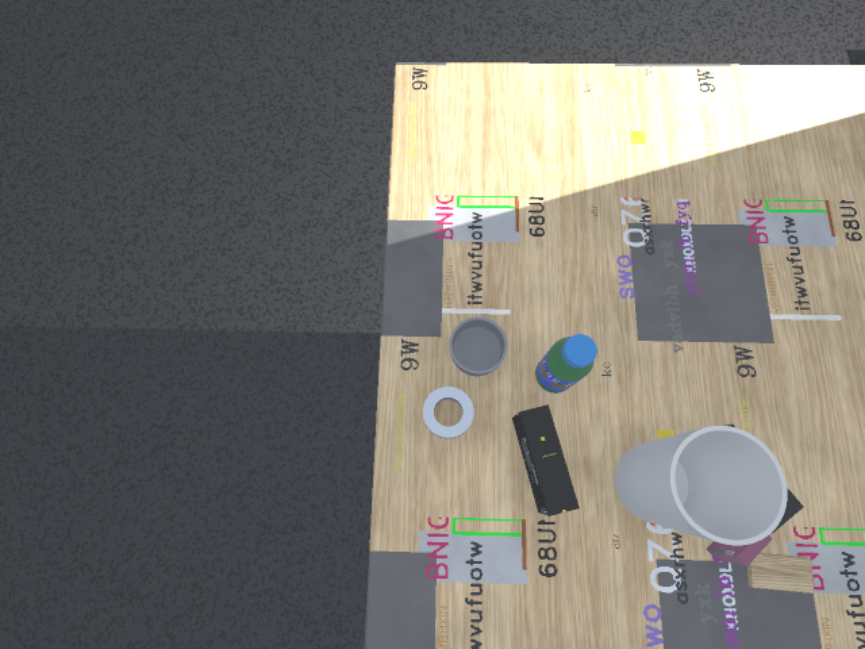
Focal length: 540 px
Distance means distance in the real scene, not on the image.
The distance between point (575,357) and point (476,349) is 15 centimetres.
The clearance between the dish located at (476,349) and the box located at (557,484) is 5 centimetres.
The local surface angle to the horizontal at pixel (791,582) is 0°.
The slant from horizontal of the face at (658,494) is 89°.
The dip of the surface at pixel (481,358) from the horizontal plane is 0°.
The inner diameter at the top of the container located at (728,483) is 8 centimetres.
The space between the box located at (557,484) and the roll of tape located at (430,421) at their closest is 4 centimetres.
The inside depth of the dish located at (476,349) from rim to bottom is 2 centimetres.
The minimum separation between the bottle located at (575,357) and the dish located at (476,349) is 4 centimetres.
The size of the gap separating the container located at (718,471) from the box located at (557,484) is 6 centimetres.
